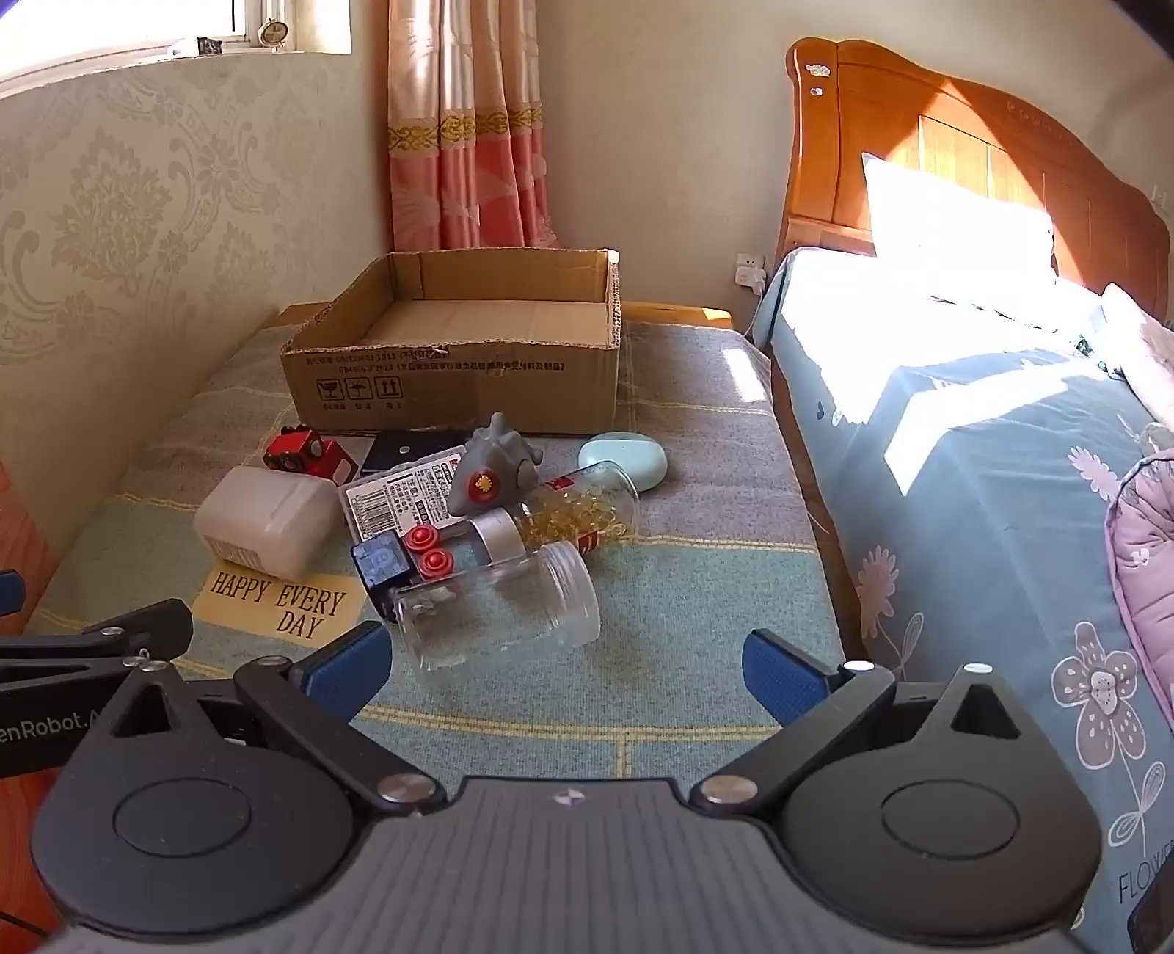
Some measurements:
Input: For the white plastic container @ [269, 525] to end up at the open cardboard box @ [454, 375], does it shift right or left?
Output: Right.
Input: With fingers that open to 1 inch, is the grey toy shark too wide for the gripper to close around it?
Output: Yes.
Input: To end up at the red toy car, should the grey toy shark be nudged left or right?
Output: Left.
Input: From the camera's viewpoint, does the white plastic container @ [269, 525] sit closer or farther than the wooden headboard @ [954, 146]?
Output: Closer.
